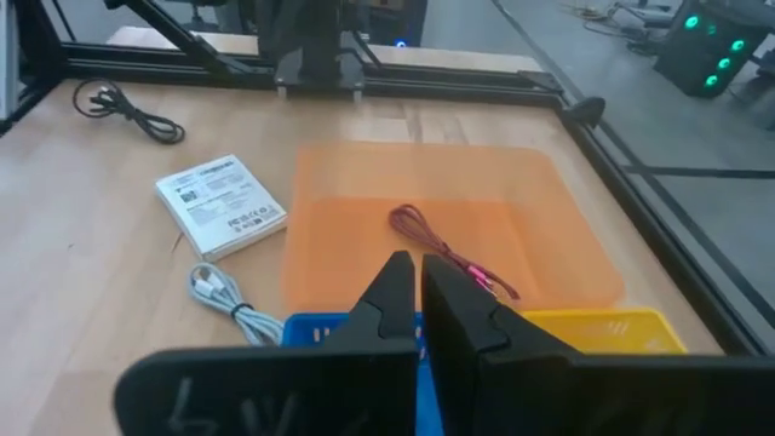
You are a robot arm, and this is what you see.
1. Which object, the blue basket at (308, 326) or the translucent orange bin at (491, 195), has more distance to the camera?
The translucent orange bin.
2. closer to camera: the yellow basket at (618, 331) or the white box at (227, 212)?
The yellow basket.
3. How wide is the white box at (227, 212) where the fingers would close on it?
0.084 m.
